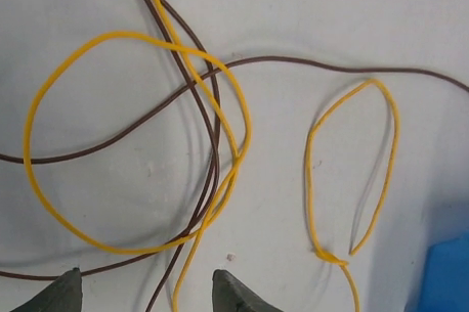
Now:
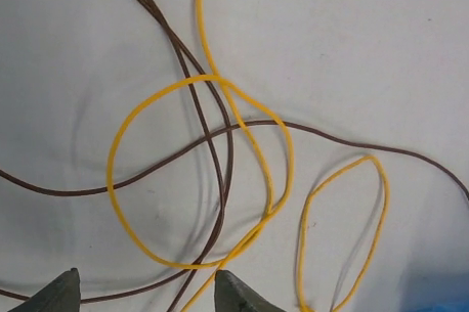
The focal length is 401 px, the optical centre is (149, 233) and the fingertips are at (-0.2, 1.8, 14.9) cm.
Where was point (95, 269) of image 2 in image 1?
[93, 238]
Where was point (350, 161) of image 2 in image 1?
[351, 88]
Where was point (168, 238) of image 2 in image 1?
[162, 196]
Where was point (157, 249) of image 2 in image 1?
[152, 209]
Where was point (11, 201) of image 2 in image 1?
out of view
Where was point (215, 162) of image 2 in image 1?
[201, 110]
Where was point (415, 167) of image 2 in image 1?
[425, 85]
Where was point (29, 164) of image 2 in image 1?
[2, 132]
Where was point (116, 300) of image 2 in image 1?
[119, 268]
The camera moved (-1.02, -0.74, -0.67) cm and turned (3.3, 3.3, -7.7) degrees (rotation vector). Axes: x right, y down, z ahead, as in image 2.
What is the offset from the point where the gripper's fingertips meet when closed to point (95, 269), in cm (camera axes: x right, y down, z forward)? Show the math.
Match in image 1: (93, 238)
Lens distortion: small
Corrected for the turn = (93, 238) rotated by (-3.3, -3.3, 7.7) degrees = (67, 252)
Disparity in x = 67 − 95 = -28 px
Pixels from centre = 67 − 149 = -82 px
Depth = (focal length × move right − pixels from centre × move ahead) / disparity = (401 × (-1.02) − (-82) × (-0.67)) / (-28) = (-409.02 − 54.94) / (-28) = -463.96 / (-28) = 16.6 cm
Right of the camera = (x − centre x) × depth / focal length = (95 − 149) × 16.6 / 401 = -2.2 cm
Down from the camera = (y − centre y) × depth / focal length = (269 − 233) × 16.6 / 401 = 1.5 cm
From the fingertips = (right, down, depth) − fingertips = (-2.2, 1.5, 16.6) − (-0.2, 1.8, 14.9) = (-2.0, -0.3, 1.7) cm
Would the fingertips close on that exact spot? maybe
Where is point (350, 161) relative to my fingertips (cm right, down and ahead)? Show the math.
Match in image 1: (351, 88)
Lens distortion: small
Corrected for the turn = (351, 88) rotated by (-3.3, -3.3, 7.7) degrees = (335, 143)
Disparity in y = 143 − 161 = -18 px
Pixels from centre = 143 − 233 = -90 px
Depth = (focal length × move down − pixels from centre × move ahead) / disparity = (401 × (-0.74) − (-90) × (-0.67)) / (-18) = (-296.74 − 60.3) / (-18) = -357.04 / (-18) = 19.8 cm
Right of the camera = (x − centre x) × depth / focal length = (350 − 149) × 19.8 / 401 = 9.9 cm
Down from the camera = (y − centre y) × depth / focal length = (161 − 233) × 19.8 / 401 = -3.6 cm
From the fingertips = (right, down, depth) − fingertips = (9.9, -3.6, 19.8) − (-0.2, 1.8, 14.9) = (10.1, -5.4, 4.9) cm
Would the fingertips close on that exact spot? no
